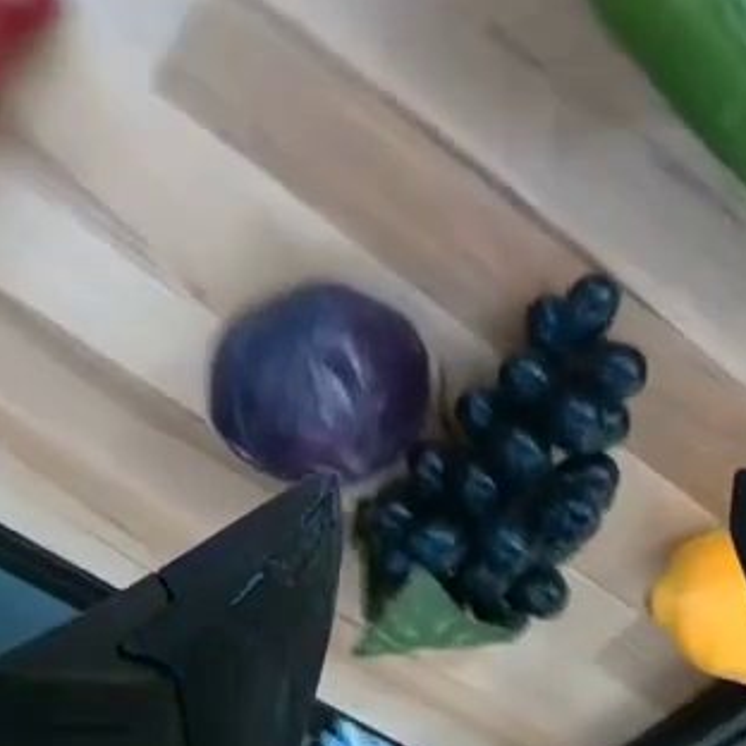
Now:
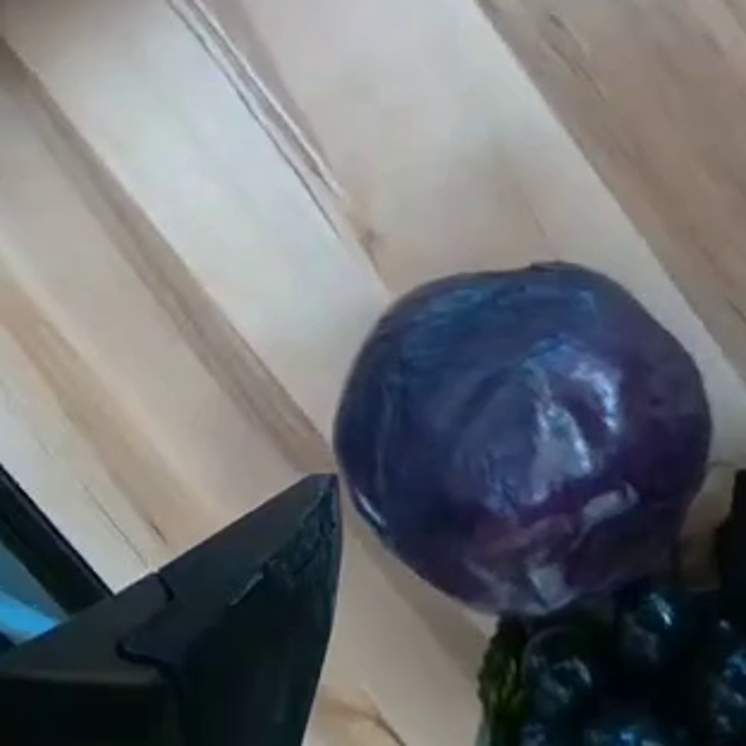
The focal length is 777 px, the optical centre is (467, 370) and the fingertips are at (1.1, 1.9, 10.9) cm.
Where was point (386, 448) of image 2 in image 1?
[241, 416]
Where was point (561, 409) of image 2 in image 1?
[329, 369]
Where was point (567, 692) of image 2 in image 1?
[397, 524]
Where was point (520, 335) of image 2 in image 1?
[295, 331]
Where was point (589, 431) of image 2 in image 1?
[345, 377]
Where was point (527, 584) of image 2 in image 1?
[345, 468]
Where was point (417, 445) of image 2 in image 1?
[257, 410]
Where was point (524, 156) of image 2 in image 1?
[282, 224]
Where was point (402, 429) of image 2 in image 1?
[247, 402]
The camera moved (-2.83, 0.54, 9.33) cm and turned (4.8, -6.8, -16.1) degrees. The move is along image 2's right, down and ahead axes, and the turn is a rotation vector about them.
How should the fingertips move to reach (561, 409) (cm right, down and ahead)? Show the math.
Match in image 1: (329, 369)
Lens distortion: small
Corrected for the turn = (329, 369) rotated by (-4.8, 6.8, 16.1) degrees = (418, 408)
Disparity in x = 418 − 561 = -143 px
Pixels from centre = 418 − 467 = -49 px
Depth = (focal length × move right − pixels from centre × move ahead) / disparity = (777 × (-2.83) − (-49) × 9.33) / (-143) = (-2198.91 − (-457.17)) / (-143) = -1741.74 / (-143) = 12.2 cm
Right of the camera = (x − centre x) × depth / focal length = (561 − 467) × 12.2 / 777 = 1.5 cm
Down from the camera = (y − centre y) × depth / focal length = (409 − 370) × 12.2 / 777 = 0.6 cm
From the fingertips = (right, down, depth) − fingertips = (1.5, 0.6, 12.2) − (1.1, 1.9, 10.9) = (0.4, -1.3, 1.3) cm
If I closed now, would that point be between the fingertips? no
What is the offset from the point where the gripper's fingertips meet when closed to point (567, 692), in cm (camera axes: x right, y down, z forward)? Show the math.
Match in image 1: (397, 524)
Lens distortion: small
Corrected for the turn = (397, 524) rotated by (-4.8, 6.8, 16.1) degrees = (438, 578)
Disparity in x = 438 − 567 = -129 px
Pixels from centre = 438 − 467 = -29 px
Depth = (focal length × move right − pixels from centre × move ahead) / disparity = (777 × (-2.83) − (-29) × 9.33) / (-129) = (-2198.91 − (-270.57)) / (-129) = -1928.34 / (-129) = 14.9 cm
Right of the camera = (x − centre x) × depth / focal length = (567 − 467) × 14.9 / 777 = 1.9 cm
Down from the camera = (y − centre y) × depth / focal length = (692 − 370) × 14.9 / 777 = 6.2 cm
From the fingertips = (right, down, depth) − fingertips = (1.9, 6.2, 14.9) − (1.1, 1.9, 10.9) = (0.8, 4.3, 4.0) cm
If I closed now, would that point be between the fingertips? no
